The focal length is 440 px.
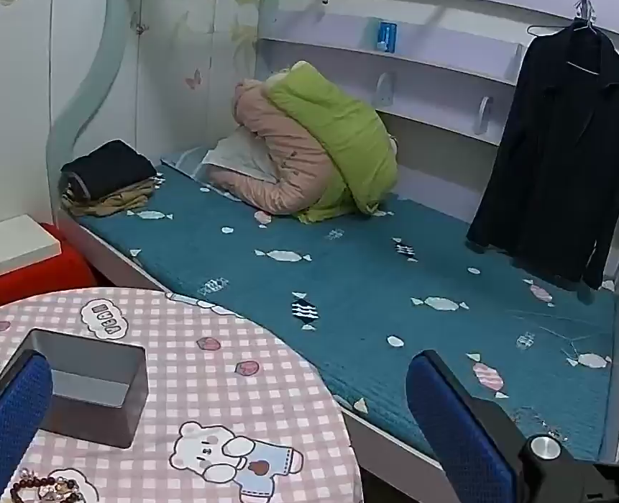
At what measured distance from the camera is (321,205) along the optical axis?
1623mm

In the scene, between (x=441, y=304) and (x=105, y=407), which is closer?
(x=105, y=407)

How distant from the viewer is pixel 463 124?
1.685 meters

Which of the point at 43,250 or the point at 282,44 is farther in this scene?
the point at 282,44

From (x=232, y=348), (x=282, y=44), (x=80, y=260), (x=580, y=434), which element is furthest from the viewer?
(x=282, y=44)

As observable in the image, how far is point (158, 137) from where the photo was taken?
71.89 inches

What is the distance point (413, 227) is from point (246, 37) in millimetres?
1234

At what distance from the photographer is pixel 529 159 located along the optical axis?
137.8cm

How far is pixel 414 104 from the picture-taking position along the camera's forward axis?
178.5 centimetres

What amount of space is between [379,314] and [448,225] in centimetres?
76.9

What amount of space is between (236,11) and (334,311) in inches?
61.30

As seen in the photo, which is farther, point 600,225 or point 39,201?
point 39,201

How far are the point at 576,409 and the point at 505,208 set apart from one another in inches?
31.40

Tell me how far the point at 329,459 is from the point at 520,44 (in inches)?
64.34

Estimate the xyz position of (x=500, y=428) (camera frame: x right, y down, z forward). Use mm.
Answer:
(43, 38, 86)

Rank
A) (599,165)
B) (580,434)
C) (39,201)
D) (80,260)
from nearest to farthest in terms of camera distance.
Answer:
(580,434) → (599,165) → (80,260) → (39,201)

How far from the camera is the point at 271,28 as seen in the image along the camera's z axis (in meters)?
2.063

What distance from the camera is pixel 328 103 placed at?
5.261 feet

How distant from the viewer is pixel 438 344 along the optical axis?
3.546ft

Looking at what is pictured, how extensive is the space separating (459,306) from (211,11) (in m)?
1.608

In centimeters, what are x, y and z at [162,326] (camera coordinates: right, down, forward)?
(-19.9, 10.5, 58.2)

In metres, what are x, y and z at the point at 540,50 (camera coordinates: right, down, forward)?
(0.805, -0.640, 1.234)

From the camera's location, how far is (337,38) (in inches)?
74.25
